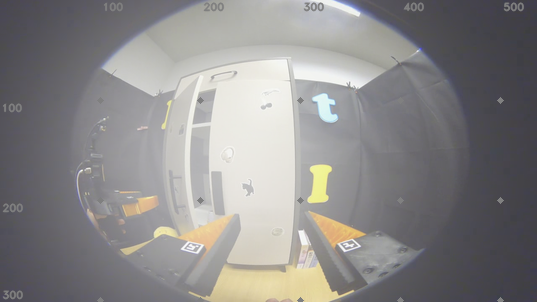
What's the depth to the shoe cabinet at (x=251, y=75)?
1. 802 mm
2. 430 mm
2
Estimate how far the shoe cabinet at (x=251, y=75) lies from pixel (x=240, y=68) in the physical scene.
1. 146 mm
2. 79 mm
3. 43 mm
2
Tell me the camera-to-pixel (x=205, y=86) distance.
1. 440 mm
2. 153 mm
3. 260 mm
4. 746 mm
1
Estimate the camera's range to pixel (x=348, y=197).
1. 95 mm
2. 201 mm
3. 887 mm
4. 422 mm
3
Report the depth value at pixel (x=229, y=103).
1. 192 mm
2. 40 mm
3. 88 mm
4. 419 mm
4
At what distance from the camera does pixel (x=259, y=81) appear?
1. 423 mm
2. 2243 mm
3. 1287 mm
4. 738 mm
1
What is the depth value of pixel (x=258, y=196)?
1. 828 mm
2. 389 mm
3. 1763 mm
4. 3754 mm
2
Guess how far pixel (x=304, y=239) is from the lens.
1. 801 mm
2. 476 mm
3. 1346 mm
2
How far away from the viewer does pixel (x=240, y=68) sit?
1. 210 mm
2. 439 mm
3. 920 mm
2
